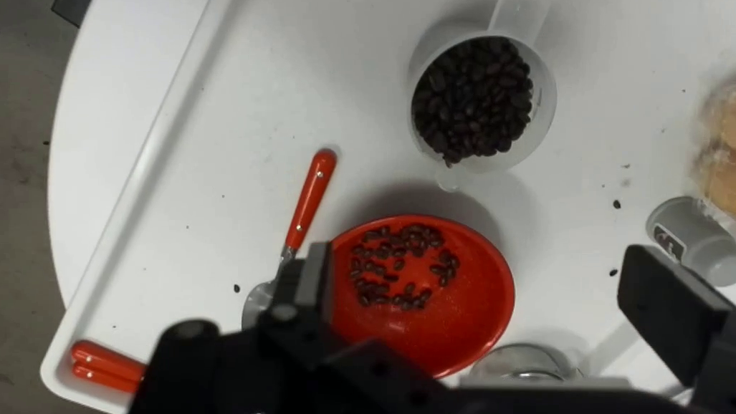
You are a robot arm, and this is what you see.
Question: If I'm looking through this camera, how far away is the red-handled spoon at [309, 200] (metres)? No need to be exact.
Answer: 0.39

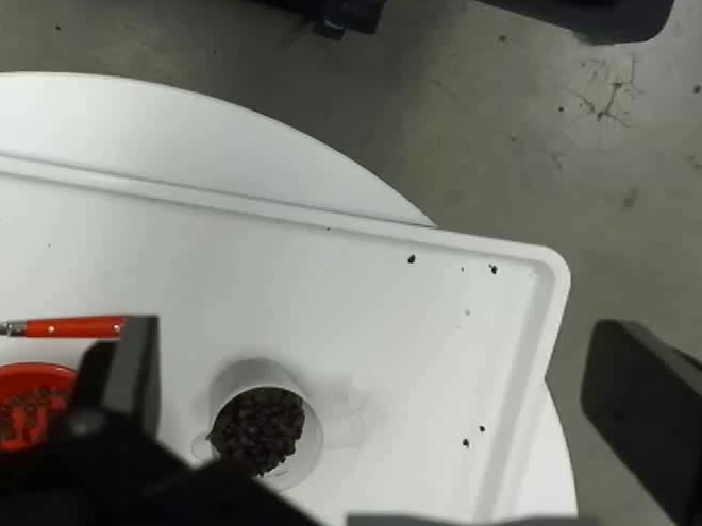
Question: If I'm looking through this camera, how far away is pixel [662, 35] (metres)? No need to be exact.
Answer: 1.44

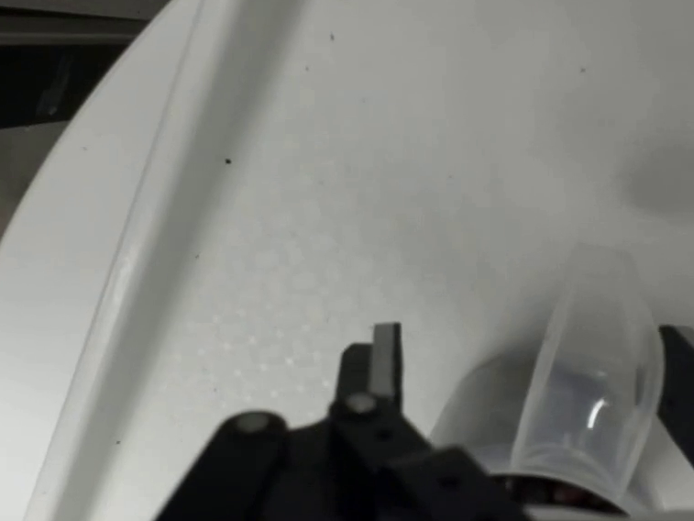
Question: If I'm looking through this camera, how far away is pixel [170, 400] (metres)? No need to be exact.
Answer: 0.28

